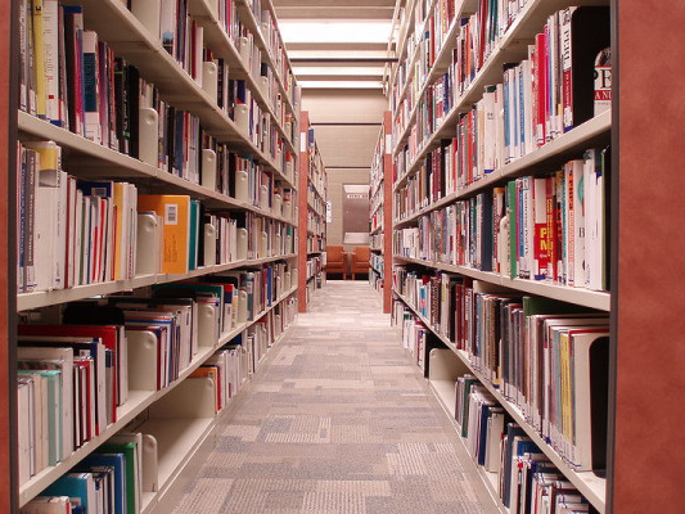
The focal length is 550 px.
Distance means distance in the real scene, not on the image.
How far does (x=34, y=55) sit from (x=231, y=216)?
2038 millimetres

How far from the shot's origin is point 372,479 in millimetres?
2067

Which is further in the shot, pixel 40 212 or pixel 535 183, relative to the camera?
pixel 535 183

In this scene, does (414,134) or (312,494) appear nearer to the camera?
(312,494)

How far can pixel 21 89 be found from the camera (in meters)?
1.00

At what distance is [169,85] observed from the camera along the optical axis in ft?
6.64

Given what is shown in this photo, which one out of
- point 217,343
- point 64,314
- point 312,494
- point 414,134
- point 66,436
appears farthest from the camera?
point 414,134

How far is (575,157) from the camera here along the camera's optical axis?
1.45 meters

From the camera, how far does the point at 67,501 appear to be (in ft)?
3.59

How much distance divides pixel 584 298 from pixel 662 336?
0.57 feet

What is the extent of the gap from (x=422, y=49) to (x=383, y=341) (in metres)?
2.53

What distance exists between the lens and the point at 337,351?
14.7 feet

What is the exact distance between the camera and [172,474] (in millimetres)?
1834

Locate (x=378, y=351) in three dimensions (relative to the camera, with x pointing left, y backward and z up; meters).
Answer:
(-0.29, -4.50, -0.77)

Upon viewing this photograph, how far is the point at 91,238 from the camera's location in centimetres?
127

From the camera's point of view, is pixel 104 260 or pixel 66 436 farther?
pixel 104 260

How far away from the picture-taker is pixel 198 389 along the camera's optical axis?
2.39m

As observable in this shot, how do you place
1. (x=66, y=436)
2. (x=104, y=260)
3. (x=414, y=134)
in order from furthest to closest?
(x=414, y=134)
(x=104, y=260)
(x=66, y=436)

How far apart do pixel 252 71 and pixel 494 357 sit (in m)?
2.27

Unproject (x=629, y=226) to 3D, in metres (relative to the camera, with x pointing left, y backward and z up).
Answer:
(-0.47, -0.92, 0.05)

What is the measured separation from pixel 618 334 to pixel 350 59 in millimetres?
9661

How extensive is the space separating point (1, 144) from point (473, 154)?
1.65 m

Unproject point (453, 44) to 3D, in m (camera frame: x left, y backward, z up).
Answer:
(-0.53, -2.64, 1.02)
